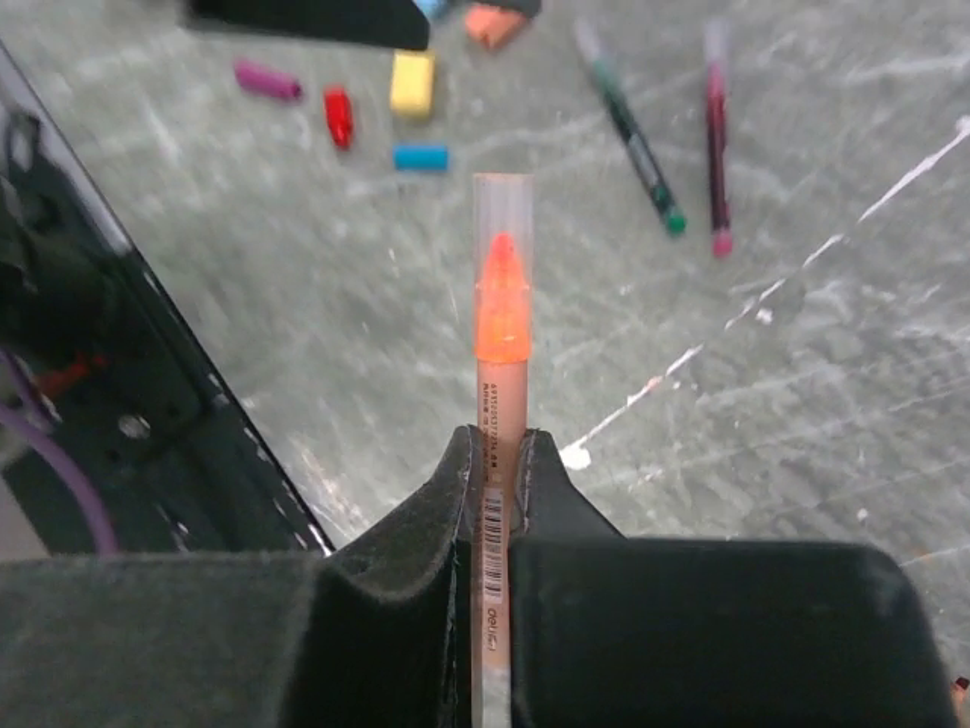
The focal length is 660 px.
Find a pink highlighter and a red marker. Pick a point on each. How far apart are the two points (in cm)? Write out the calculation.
Pink highlighter: at (259, 79), depth: about 39.3 cm
Red marker: at (335, 97), depth: about 38.3 cm
Gap across the image: about 5.1 cm
Depth gap = 39.3 - 38.3 = 1.0 cm
Distance = sqrt(gap across the image^2 + depth gap^2) = sqrt(5.1^2 + 1.0^2) = 5.2 cm
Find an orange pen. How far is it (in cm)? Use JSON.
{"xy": [500, 190], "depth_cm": 12.8}
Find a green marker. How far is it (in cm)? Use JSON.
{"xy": [585, 38], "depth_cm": 39.0}
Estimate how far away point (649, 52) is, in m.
0.387
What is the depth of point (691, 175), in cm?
36.9
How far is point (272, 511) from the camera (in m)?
0.348
